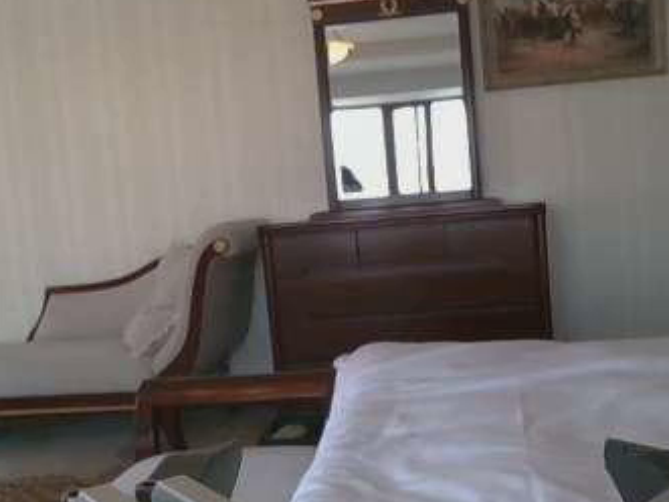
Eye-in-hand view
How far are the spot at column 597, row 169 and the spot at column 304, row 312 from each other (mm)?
1463 millimeters.

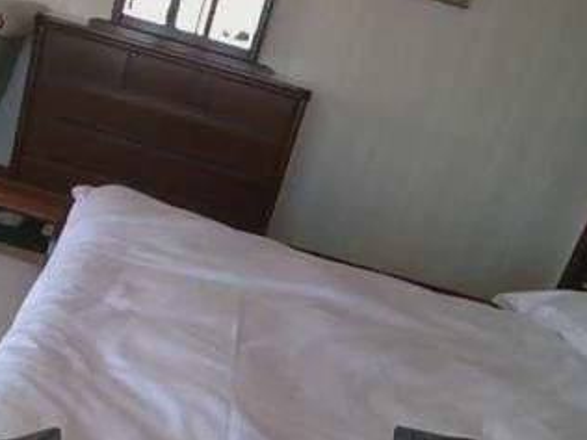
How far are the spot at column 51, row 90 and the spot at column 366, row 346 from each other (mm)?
2219 millimeters.

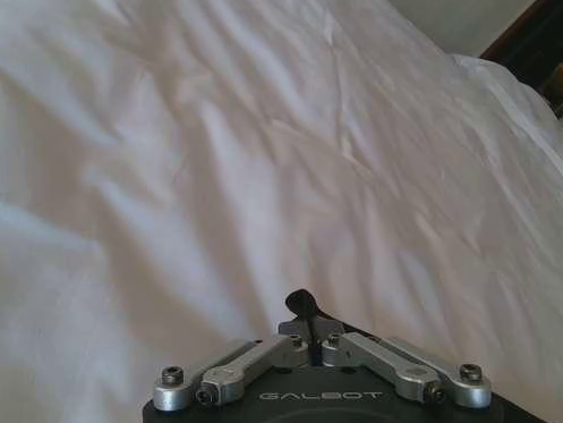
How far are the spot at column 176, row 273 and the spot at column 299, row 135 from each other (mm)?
203 millimeters.

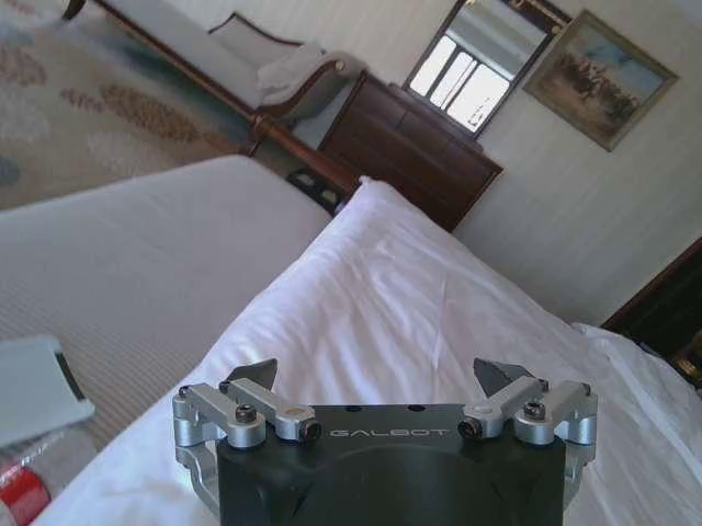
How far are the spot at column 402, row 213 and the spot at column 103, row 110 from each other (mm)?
1773 millimeters.

